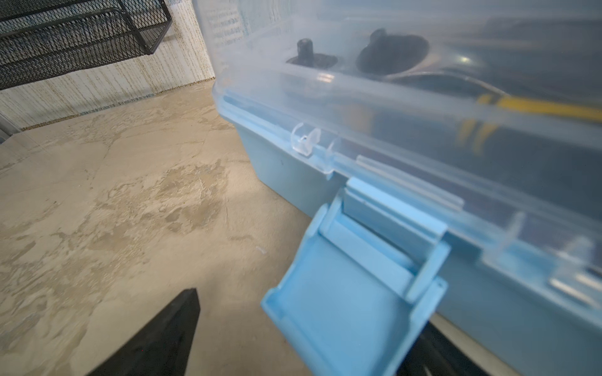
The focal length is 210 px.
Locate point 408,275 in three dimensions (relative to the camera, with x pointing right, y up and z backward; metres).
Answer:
(0.039, -0.028, -0.068)

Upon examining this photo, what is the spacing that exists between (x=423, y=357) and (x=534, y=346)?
0.041 m

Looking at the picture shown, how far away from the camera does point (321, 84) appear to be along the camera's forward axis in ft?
0.270

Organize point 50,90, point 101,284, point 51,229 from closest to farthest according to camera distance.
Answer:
1. point 101,284
2. point 51,229
3. point 50,90

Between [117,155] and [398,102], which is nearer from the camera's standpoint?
[398,102]

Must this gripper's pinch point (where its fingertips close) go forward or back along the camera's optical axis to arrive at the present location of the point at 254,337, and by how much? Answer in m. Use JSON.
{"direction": "forward", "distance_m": 0.020}

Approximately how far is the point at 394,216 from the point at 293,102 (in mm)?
63

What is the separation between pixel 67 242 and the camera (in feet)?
0.615

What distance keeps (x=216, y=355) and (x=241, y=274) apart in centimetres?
4.0

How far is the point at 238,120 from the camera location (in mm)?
126

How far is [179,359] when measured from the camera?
0.081 metres

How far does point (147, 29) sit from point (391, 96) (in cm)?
41.3

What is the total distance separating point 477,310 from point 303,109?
10.3cm

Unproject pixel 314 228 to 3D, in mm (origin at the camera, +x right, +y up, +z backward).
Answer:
(10, -18, -85)

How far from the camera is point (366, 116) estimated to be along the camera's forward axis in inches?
2.95

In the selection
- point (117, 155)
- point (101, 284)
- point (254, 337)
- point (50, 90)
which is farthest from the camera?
point (50, 90)

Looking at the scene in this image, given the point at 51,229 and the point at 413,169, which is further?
the point at 51,229

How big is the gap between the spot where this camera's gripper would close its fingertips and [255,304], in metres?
0.040

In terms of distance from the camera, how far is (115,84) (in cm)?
40.0

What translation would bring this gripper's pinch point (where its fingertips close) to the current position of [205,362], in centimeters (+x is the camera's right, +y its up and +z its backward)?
(-4.3, -3.8, -1.7)

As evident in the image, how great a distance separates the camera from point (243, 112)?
126 millimetres

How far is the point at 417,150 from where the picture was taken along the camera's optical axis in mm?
68

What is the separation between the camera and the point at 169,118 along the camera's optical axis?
1.010 ft

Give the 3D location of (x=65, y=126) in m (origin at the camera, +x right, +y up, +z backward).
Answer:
(-0.391, 0.090, -0.367)

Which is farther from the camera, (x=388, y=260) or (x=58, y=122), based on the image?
(x=58, y=122)

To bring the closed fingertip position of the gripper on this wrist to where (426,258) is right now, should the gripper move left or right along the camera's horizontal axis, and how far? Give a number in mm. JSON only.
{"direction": "right", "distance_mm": 44}

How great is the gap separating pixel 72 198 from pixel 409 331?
1.042 ft
